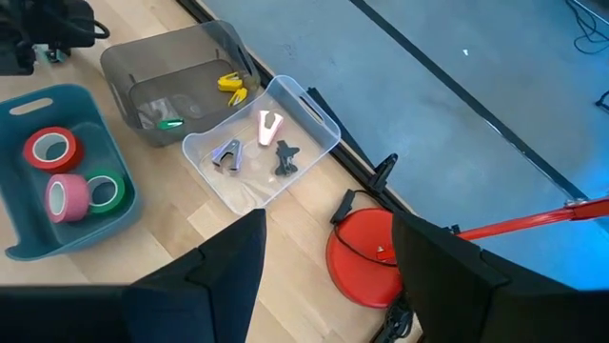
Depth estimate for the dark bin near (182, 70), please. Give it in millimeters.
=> 528 millimeters
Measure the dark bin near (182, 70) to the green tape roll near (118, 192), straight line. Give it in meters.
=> 0.232 meters
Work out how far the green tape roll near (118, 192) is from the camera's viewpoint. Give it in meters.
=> 0.421 meters
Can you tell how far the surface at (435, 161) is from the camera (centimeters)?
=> 159.4 centimeters
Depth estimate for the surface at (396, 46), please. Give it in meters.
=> 1.816 meters
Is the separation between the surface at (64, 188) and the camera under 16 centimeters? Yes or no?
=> No
